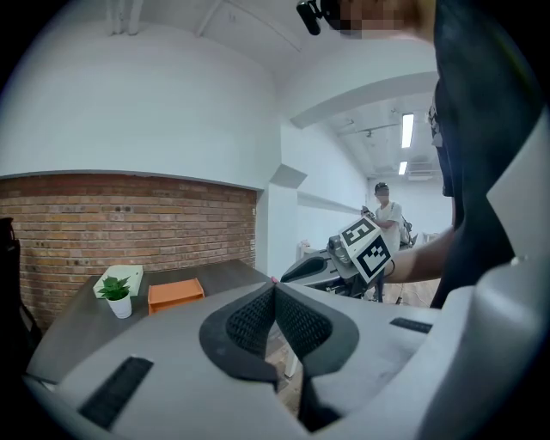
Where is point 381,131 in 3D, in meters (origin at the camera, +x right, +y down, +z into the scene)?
(2.557, -2.106, 2.244)

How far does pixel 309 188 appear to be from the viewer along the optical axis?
1799 mm

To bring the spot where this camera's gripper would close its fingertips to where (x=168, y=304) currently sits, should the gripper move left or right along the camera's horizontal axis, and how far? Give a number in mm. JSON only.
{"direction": "left", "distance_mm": 476}

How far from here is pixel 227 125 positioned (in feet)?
3.034

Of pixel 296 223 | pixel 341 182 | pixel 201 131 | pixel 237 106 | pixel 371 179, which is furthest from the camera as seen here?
pixel 371 179

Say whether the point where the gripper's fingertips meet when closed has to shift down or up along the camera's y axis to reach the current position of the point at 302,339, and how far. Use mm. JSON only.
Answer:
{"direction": "down", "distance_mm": 23}

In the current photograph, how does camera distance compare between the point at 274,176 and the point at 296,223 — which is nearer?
the point at 274,176

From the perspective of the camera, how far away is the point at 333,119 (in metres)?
2.173

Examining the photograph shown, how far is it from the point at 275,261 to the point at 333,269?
44.77 inches

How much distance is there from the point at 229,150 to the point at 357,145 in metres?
3.693

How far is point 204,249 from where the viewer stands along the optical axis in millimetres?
992

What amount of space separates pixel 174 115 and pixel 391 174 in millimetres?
6742

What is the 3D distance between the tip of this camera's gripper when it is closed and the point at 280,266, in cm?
130.4

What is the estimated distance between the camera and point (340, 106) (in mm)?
877

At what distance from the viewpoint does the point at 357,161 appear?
379.7cm

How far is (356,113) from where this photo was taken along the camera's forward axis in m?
1.860

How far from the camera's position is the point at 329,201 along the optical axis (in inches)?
90.88

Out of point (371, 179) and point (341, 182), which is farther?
point (371, 179)

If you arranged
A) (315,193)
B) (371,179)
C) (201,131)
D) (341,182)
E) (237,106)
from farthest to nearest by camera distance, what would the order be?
1. (371,179)
2. (341,182)
3. (315,193)
4. (237,106)
5. (201,131)

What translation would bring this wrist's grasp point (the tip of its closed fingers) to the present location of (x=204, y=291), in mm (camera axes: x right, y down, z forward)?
(-407, 357, 514)

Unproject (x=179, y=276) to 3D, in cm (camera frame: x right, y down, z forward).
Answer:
(-66.5, 39.5, 73.2)

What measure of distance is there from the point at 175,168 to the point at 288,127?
106.2 centimetres

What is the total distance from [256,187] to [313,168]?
3.799 ft

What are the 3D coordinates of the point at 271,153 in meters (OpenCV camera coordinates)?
(-0.043, -0.621, 1.145)

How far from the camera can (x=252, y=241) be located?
1330 millimetres

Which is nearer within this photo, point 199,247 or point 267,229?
point 199,247

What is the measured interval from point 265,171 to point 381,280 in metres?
1.206
